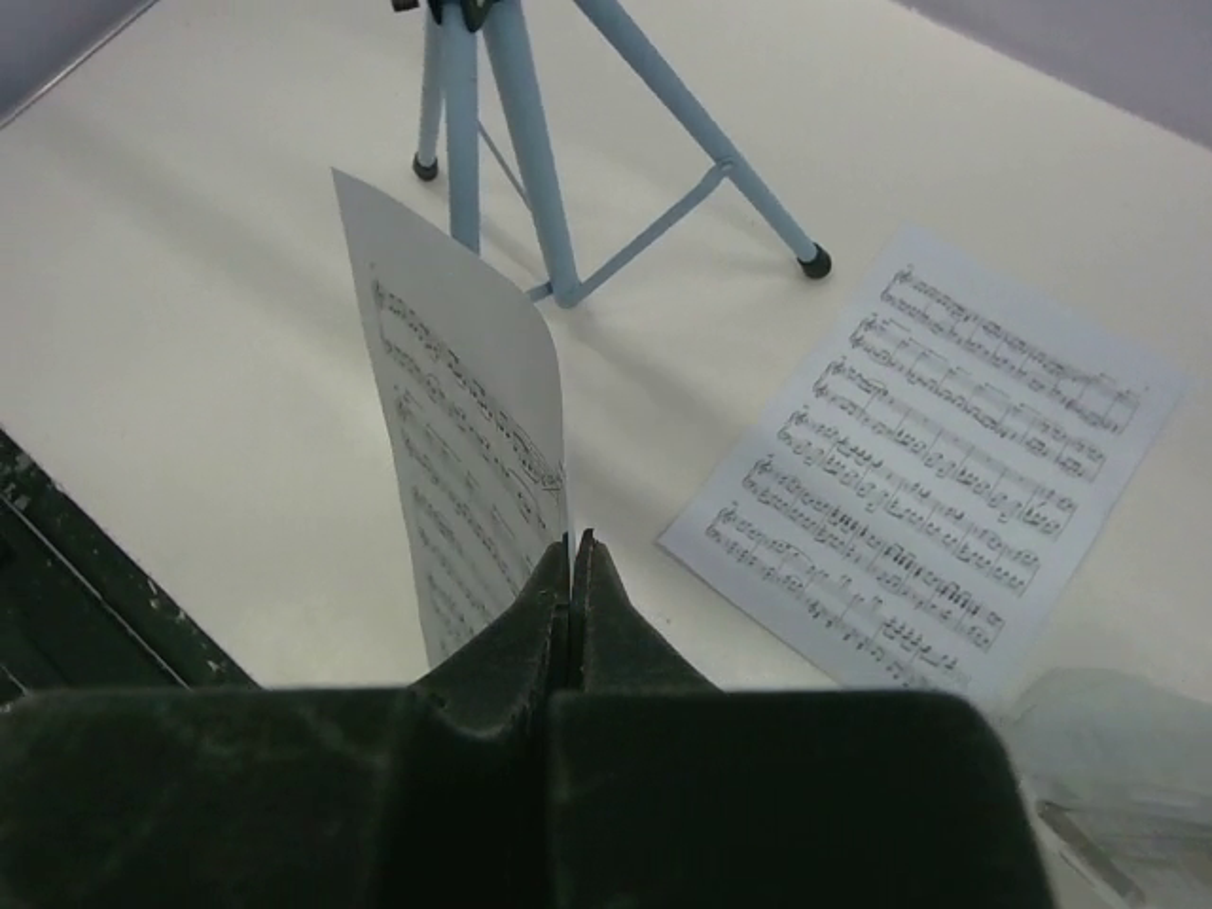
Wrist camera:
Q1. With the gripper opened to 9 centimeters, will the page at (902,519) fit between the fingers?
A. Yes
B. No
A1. B

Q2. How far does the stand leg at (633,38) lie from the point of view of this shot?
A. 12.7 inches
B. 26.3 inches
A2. A

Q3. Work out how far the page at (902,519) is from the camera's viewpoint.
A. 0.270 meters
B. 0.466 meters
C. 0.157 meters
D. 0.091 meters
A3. B

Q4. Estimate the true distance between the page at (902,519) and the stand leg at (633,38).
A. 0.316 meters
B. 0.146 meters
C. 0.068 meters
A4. A

